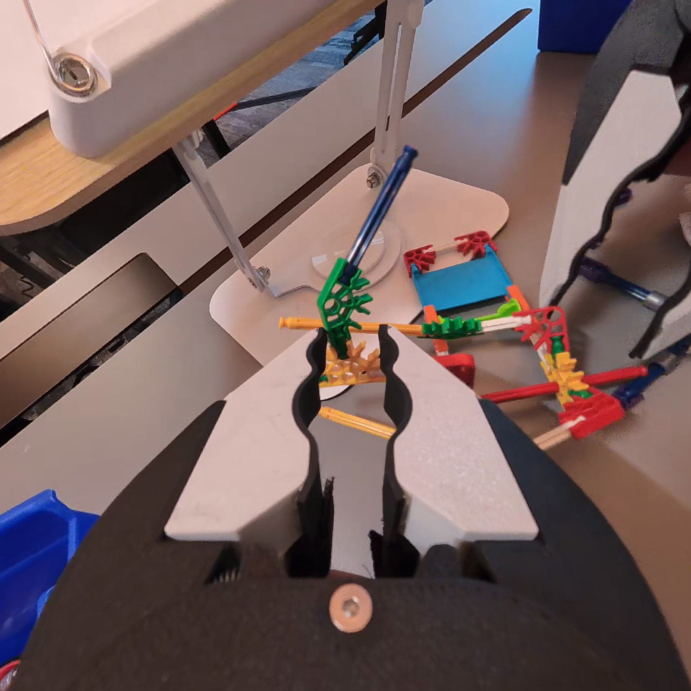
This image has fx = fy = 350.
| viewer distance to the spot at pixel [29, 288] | 75.9 inches. |
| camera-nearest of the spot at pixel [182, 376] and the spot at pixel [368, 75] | The spot at pixel [182, 376]. |
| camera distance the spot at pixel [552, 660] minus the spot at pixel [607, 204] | -4.4 inches. |
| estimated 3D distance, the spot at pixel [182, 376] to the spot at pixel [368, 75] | 17.9 inches. |
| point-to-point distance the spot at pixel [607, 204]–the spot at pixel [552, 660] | 6.9 inches. |
